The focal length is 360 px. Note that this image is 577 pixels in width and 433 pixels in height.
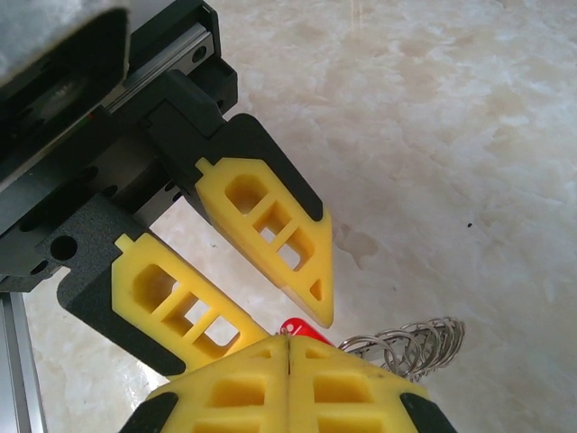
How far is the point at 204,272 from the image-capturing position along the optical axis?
311 mm

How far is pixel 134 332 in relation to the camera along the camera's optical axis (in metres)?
0.092

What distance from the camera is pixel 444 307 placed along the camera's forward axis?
262 millimetres

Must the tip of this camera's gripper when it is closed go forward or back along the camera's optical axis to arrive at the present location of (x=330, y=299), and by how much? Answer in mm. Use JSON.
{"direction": "forward", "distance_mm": 21}

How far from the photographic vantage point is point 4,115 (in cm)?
5.8

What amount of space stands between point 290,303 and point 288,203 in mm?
189

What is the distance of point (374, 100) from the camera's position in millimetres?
390

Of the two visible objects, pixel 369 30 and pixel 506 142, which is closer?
pixel 506 142

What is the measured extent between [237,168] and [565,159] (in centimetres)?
33.5

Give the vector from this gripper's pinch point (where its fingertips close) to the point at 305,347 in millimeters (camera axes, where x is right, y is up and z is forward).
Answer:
(3, 6, -11)

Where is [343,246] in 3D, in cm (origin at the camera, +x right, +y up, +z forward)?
(4.7, -2.2, 30.2)

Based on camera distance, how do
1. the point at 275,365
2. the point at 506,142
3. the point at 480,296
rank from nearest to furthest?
the point at 275,365 < the point at 480,296 < the point at 506,142

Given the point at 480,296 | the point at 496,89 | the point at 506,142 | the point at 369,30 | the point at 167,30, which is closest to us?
the point at 167,30

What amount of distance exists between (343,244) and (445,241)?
0.271 ft

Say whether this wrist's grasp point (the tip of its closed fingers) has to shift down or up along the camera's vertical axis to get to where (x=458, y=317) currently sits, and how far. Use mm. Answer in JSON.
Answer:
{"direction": "down", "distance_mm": 36}

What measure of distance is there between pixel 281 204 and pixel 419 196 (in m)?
0.241

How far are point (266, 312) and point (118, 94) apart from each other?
21.6 centimetres

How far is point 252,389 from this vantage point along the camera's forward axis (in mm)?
72

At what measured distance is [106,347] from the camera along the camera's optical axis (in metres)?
0.289

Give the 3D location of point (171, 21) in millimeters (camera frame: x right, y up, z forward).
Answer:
(-33, 57, 100)

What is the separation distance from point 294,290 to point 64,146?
0.073 meters

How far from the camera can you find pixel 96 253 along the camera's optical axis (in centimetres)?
8.9

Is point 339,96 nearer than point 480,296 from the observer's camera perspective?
No

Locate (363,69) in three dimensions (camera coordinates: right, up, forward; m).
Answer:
(0.090, 0.179, 0.421)

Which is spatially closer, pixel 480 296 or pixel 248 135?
pixel 248 135

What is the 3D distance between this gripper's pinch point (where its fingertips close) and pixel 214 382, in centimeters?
2.9

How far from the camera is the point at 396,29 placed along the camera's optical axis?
0.453 m
